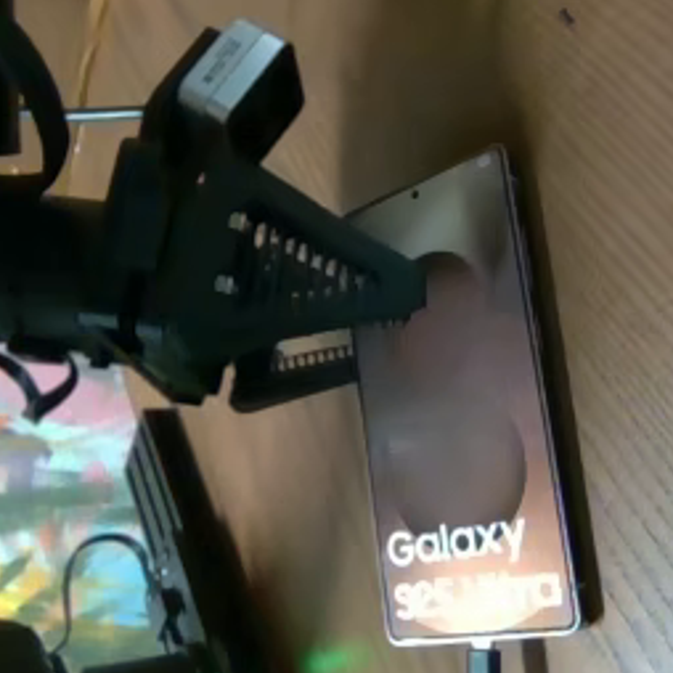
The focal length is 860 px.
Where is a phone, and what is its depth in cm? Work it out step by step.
Position in the image: (467, 486)
Edge pixels: (429, 181), (486, 636)
Size in the image = sqrt((486 - 429)**2 + (636 - 181)**2) = 459 px
Physical size ~ 16.0 cm
Depth = focal length * physical size / size in the image = 860 * 16.0 / 459 = 30.0 cm
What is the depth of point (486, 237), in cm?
29.0
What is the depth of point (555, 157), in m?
0.281
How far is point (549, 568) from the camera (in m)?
0.268
